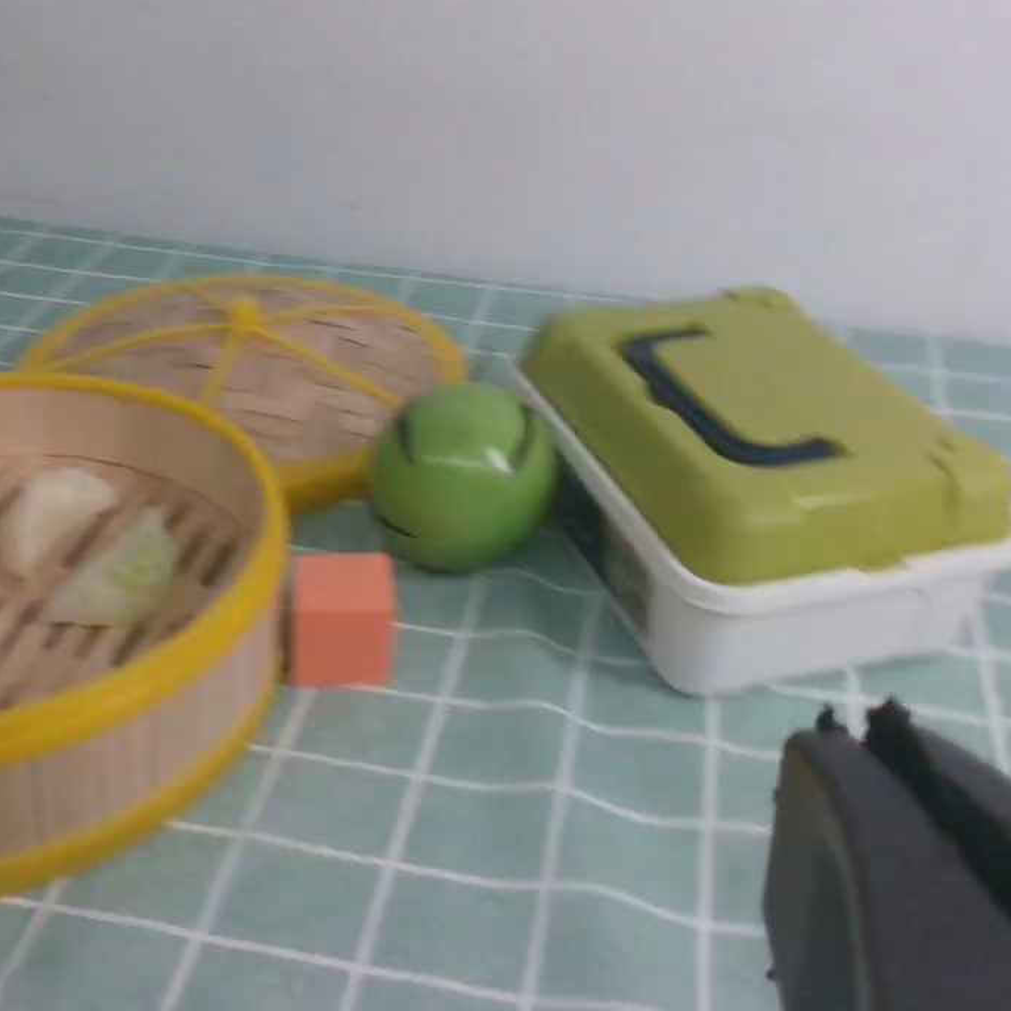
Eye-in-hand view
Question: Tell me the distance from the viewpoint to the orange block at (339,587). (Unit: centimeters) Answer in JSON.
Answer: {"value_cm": 47.7}

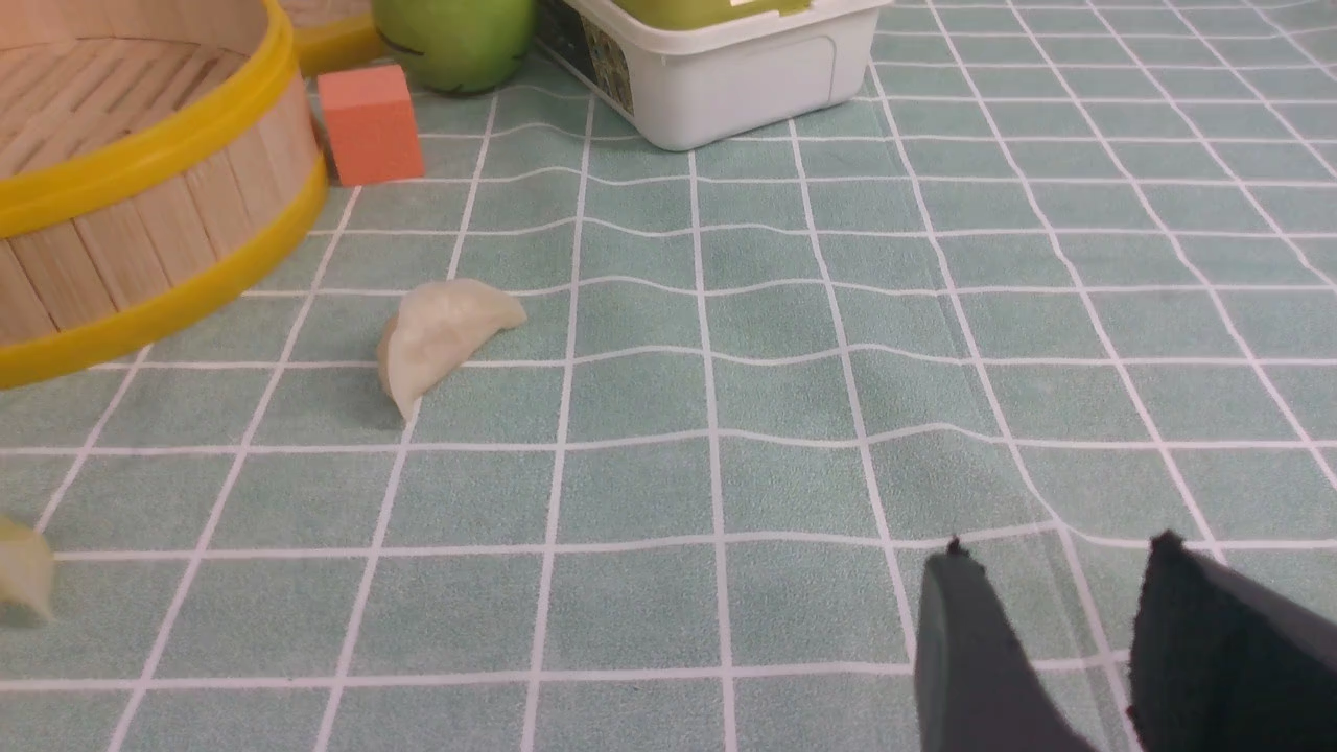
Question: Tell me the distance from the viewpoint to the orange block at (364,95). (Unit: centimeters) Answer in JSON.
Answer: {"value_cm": 39.0}

